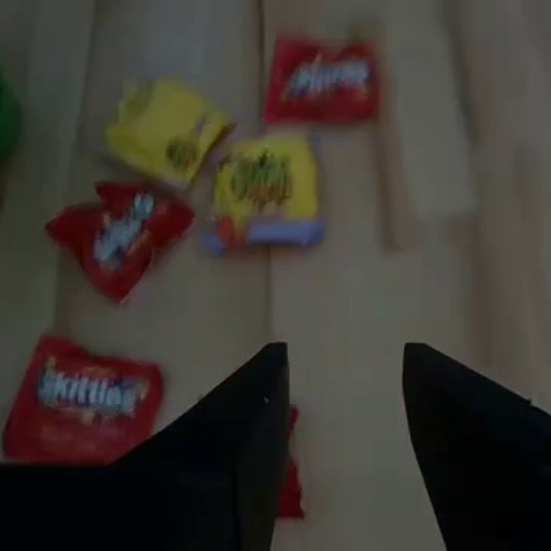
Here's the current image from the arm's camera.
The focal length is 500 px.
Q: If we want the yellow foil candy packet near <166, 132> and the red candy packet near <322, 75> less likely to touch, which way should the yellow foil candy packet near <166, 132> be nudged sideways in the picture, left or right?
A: Left
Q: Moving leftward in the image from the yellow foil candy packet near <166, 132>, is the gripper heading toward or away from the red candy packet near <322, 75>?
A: Away from
